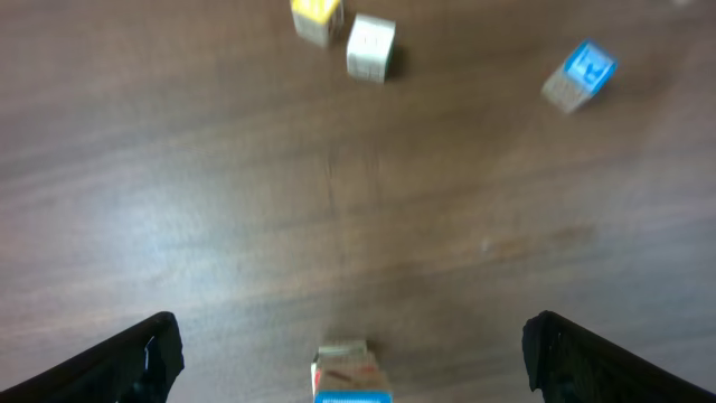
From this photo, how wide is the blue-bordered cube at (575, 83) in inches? 1.2
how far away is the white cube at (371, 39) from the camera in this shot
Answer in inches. 10.4
